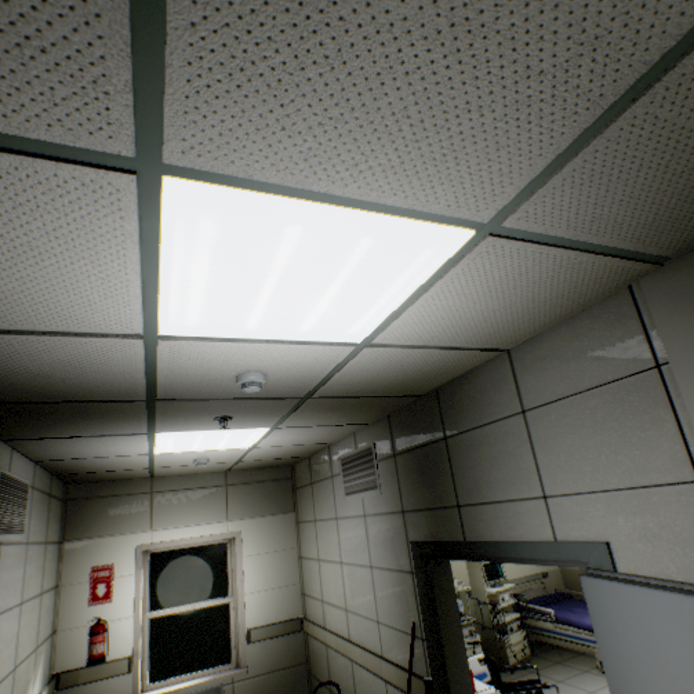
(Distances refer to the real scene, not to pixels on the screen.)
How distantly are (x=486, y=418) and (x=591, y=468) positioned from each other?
787 mm

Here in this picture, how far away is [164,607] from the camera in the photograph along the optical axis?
5776 mm

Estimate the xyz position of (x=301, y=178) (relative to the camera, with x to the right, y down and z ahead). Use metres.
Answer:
(-0.11, -0.43, 1.14)

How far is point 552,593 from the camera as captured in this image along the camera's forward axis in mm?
7304

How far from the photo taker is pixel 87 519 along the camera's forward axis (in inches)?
224

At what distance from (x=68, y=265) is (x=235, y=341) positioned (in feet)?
2.64

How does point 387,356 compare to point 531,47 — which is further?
point 387,356

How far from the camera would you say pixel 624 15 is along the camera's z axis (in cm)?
85

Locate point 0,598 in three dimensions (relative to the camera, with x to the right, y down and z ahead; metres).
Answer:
(-2.57, 1.87, 3.27)

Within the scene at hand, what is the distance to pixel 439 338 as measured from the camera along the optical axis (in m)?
2.35

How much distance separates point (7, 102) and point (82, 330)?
107 cm

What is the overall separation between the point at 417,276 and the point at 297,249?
50cm

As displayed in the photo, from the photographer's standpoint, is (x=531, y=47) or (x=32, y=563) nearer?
(x=531, y=47)

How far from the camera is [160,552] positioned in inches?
236

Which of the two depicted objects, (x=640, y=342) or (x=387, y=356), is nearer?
(x=640, y=342)

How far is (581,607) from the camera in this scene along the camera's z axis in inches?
259

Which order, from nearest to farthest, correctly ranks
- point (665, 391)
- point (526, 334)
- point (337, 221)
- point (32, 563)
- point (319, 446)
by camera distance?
1. point (337, 221)
2. point (665, 391)
3. point (526, 334)
4. point (32, 563)
5. point (319, 446)

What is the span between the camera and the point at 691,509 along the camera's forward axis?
1.73 metres

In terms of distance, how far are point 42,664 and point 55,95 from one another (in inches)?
230

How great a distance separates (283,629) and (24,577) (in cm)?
345

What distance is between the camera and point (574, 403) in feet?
7.40

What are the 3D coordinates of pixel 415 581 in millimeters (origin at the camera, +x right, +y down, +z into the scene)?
(573, 1942, 3559)

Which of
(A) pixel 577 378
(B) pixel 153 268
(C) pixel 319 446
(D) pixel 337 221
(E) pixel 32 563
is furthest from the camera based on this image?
(C) pixel 319 446
